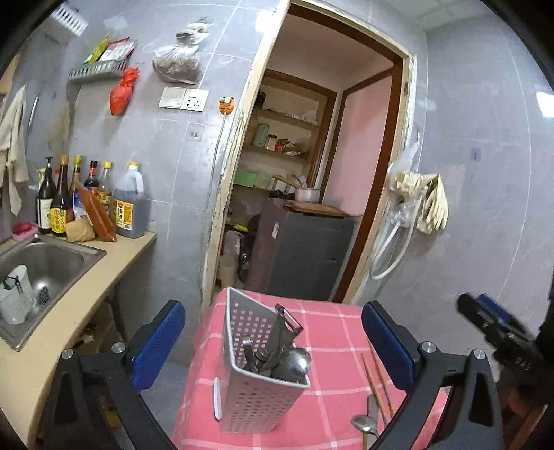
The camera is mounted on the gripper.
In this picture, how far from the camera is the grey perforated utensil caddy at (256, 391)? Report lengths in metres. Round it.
0.15 metres

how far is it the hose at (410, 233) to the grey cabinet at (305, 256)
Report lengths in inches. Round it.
26 inches

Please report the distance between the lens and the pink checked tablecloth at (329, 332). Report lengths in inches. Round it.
17 inches

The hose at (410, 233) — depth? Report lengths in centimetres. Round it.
78 centimetres

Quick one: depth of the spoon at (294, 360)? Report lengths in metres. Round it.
0.19 metres

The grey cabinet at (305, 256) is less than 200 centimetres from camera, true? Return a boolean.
True

